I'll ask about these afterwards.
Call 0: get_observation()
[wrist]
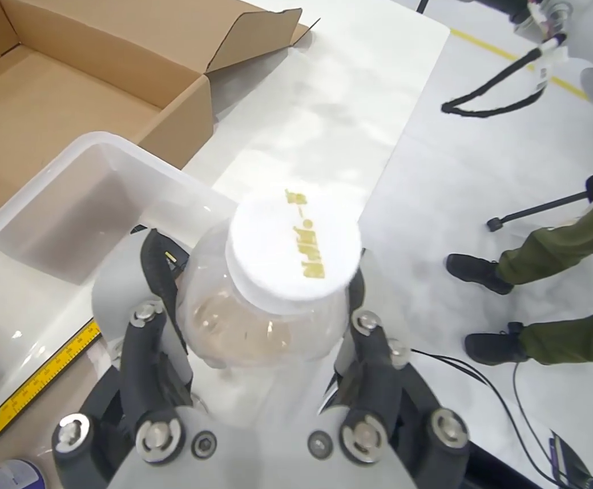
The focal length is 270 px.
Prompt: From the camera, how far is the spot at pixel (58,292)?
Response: 7.7 inches

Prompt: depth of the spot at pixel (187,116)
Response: 9.6 inches

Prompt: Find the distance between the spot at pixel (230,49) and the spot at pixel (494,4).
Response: 8.5 inches

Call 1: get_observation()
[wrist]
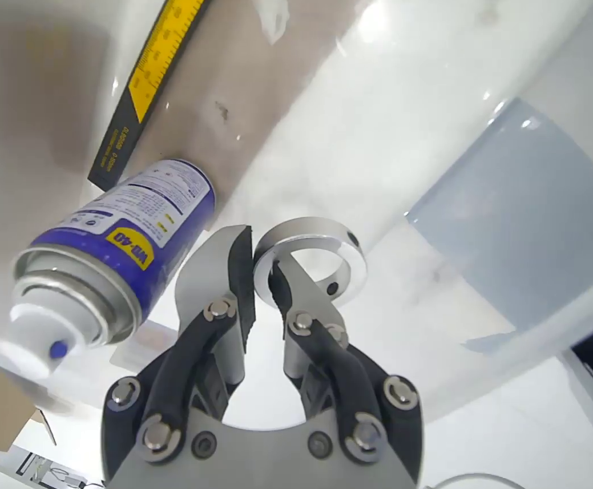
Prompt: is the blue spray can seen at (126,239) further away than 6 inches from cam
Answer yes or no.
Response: No

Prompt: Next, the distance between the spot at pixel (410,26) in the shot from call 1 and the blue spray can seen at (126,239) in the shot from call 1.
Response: 5.7 inches

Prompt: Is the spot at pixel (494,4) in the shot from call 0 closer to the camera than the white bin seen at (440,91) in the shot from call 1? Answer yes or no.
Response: No

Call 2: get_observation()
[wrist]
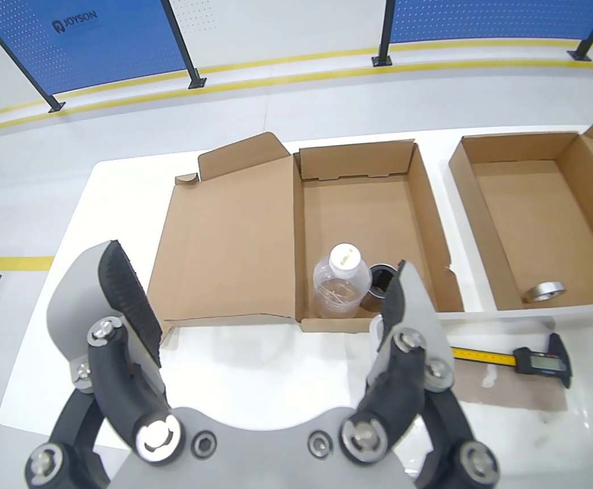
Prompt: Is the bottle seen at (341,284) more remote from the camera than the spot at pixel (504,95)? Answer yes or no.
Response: No

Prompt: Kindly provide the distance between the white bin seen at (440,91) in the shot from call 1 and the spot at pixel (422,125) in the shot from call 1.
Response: 0.6 inches

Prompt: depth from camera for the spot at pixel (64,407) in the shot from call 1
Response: 12.5 inches

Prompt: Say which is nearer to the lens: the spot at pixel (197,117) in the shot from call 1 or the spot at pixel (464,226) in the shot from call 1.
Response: The spot at pixel (197,117) in the shot from call 1

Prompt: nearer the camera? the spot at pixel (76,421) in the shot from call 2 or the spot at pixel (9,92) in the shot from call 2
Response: The spot at pixel (76,421) in the shot from call 2

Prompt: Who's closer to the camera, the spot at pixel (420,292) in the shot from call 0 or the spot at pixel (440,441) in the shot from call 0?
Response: The spot at pixel (440,441) in the shot from call 0

